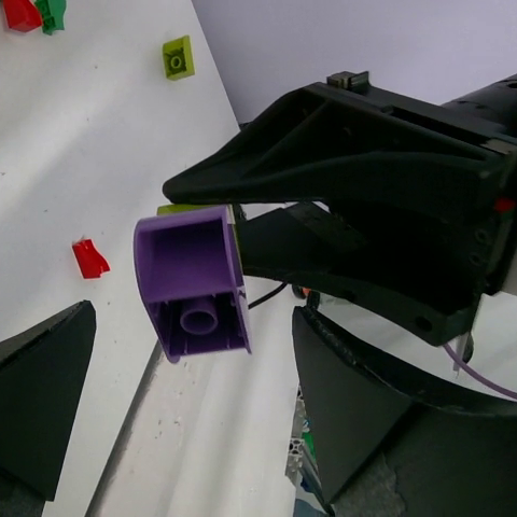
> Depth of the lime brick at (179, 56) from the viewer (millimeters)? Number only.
517
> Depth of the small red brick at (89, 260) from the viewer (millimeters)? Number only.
367
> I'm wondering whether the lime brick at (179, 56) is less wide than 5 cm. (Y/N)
Y
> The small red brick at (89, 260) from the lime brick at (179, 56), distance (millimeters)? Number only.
300
